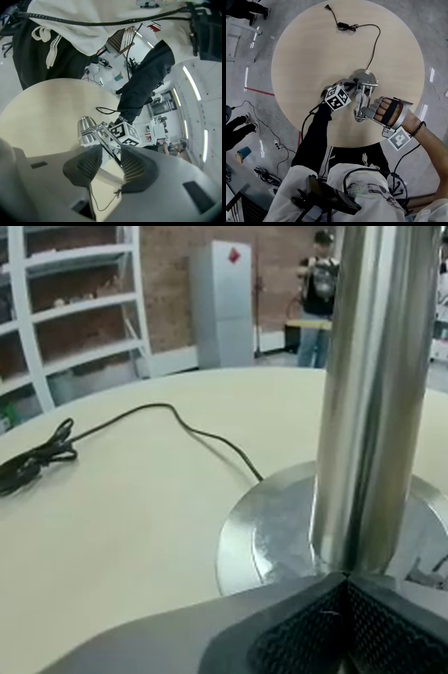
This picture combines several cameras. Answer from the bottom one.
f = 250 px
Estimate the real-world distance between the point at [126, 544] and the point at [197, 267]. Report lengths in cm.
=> 335
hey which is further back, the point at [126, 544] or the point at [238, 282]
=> point at [238, 282]
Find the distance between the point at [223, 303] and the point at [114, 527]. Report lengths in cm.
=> 305
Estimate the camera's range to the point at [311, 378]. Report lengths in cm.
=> 44
